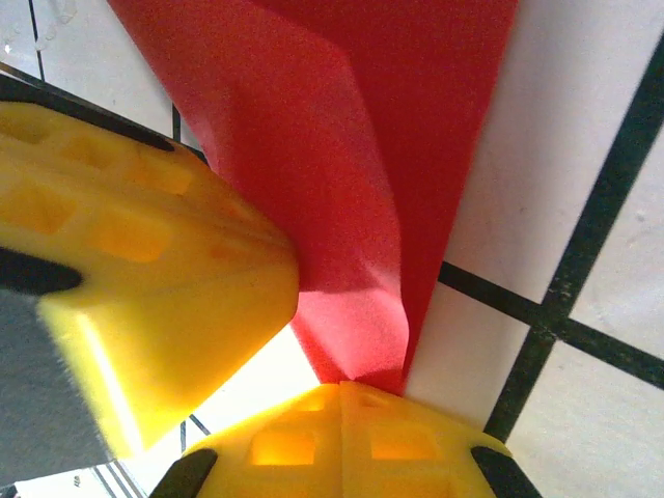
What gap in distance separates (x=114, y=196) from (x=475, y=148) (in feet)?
0.182

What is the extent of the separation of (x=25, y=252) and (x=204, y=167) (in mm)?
42

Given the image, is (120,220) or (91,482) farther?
(91,482)

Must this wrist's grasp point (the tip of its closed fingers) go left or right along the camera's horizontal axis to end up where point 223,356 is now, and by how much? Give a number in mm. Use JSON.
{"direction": "left", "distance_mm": 20}

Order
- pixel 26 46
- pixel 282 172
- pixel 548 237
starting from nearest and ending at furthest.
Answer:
pixel 548 237 < pixel 282 172 < pixel 26 46

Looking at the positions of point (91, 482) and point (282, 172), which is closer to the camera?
point (282, 172)

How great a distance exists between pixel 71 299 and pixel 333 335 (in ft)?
0.172

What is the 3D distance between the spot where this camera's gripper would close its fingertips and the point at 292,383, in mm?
19

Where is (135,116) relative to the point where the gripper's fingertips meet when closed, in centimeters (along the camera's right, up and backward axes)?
(-6.2, 7.6, -3.1)

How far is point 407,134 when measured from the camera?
6.4cm

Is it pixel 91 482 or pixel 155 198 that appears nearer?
pixel 155 198

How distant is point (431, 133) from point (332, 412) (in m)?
0.051

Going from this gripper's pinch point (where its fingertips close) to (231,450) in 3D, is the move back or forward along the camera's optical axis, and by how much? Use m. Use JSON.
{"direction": "back", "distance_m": 0.029}

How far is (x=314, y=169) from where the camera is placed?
7.6cm

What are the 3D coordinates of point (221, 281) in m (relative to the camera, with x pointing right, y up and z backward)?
(-0.016, -0.004, -0.061)

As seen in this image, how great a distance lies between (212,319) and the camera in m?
0.062

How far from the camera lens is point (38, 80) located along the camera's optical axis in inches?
6.62

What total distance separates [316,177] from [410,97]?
2.3 cm

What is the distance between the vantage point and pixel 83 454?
0.064 metres

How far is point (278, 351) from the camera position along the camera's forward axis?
0.108 m

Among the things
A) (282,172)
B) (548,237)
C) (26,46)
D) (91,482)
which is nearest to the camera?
(548,237)

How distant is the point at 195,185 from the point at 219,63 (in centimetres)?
2.7

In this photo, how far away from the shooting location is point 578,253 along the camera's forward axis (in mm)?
56

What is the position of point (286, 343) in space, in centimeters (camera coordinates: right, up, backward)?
(-1.1, -2.3, -10.5)

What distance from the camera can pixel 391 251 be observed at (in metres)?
0.072

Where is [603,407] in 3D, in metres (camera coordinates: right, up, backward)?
(0.039, -0.022, -0.058)

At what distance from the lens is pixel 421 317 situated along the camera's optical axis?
0.243 ft
